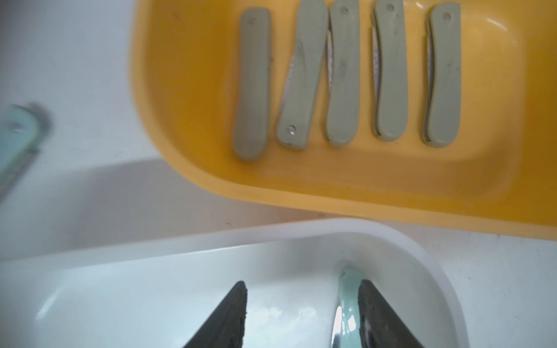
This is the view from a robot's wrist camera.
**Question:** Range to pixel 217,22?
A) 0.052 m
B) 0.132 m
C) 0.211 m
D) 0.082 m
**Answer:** B

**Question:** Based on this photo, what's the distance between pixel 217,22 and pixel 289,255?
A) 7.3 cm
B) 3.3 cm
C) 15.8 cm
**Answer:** C

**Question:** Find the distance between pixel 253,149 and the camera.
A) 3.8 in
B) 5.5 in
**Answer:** B

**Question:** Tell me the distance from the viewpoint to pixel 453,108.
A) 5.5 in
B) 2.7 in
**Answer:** A

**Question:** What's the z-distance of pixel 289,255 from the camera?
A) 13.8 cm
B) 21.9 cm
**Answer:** A

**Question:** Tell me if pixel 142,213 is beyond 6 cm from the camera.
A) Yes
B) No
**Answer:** A

